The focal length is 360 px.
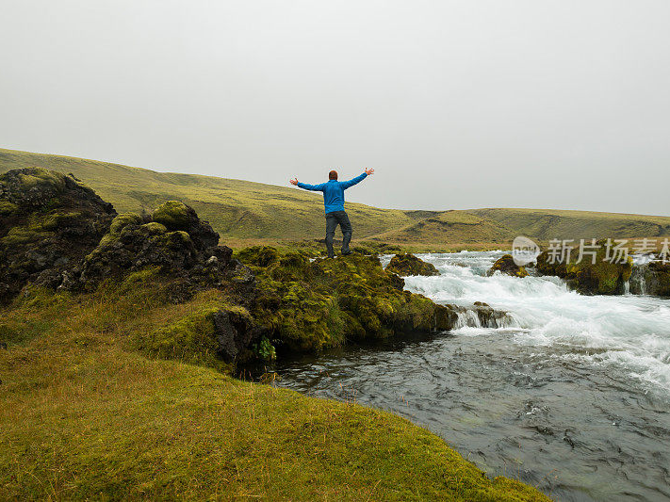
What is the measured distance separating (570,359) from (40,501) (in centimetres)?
1422

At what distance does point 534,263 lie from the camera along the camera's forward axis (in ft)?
122

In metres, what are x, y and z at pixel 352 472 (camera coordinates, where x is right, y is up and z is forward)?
(0.24, -2.93, 4.78)

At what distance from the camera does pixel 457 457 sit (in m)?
5.34

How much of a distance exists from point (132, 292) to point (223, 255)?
391cm

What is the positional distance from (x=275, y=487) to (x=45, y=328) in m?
9.20

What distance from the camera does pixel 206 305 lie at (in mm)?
11431

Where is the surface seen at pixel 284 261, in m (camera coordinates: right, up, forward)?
(-2.53, -0.54, 18.19)

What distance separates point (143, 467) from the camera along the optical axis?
4.74m

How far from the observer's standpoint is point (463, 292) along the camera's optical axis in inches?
1061

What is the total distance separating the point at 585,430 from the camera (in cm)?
756

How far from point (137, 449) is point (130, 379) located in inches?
129

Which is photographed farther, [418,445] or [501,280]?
[501,280]

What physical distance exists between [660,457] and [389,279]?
1435 cm

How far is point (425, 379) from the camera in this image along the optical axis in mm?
10682

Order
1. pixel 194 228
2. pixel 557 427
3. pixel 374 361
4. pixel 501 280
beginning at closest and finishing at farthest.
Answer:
1. pixel 557 427
2. pixel 374 361
3. pixel 194 228
4. pixel 501 280

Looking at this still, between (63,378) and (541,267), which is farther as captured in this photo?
(541,267)

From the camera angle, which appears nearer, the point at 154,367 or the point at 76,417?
the point at 76,417

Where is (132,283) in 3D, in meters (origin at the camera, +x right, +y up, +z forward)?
(-6.76, -1.11, 12.30)

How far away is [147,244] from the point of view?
531 inches

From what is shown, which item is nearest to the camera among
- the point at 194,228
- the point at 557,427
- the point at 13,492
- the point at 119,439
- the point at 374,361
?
the point at 13,492

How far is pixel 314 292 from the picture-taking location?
52.7 ft

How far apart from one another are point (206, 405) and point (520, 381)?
8643 mm
